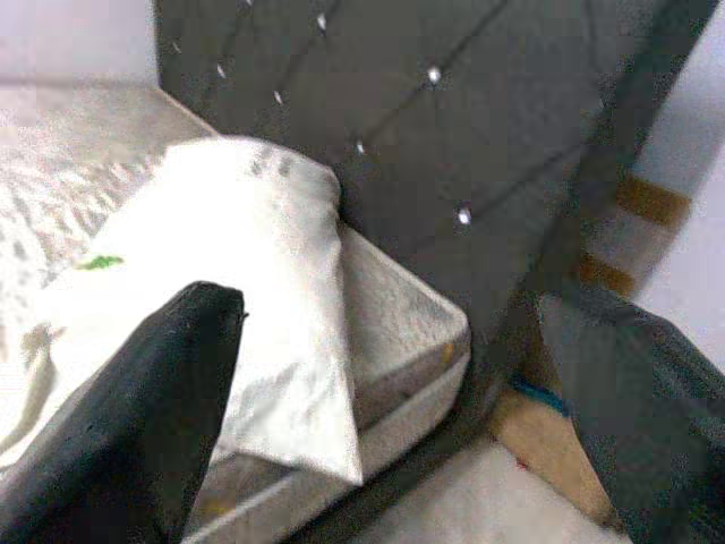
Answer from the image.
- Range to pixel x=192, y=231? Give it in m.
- 0.538 m
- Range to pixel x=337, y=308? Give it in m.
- 0.517 m
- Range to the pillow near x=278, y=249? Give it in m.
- 0.546 m
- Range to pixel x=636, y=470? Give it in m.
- 0.074 m
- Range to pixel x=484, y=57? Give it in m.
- 0.632 m
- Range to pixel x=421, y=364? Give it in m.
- 0.651 m
